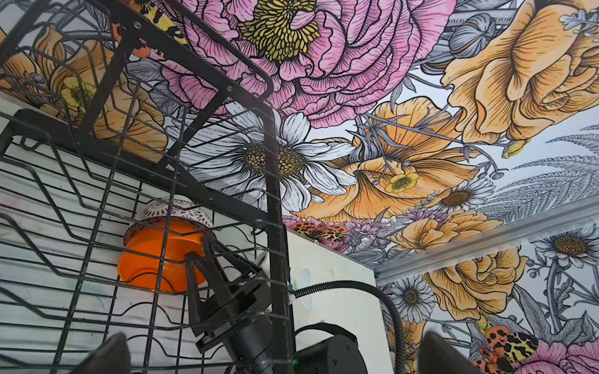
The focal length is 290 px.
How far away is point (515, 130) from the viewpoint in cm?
50.0

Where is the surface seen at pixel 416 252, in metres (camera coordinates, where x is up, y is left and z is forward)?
(-0.170, -0.320, 0.850)

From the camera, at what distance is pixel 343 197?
612 mm

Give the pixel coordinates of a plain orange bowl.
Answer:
[157, 262]

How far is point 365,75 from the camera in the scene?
395 mm

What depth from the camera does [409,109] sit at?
1.469ft

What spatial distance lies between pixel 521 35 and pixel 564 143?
10.25 inches

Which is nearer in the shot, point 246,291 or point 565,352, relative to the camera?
point 246,291

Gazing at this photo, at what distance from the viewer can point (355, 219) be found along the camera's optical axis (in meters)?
0.684

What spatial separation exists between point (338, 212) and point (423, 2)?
0.407 meters

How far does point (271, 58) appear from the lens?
364 millimetres

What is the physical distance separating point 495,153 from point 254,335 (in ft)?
1.622

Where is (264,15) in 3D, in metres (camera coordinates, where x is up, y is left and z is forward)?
(0.178, 0.040, 0.323)

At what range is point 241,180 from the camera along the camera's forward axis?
54.5 cm

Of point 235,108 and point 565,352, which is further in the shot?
point 565,352

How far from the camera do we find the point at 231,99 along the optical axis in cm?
30.9

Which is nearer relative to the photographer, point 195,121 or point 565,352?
point 195,121

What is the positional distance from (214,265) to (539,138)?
549 millimetres
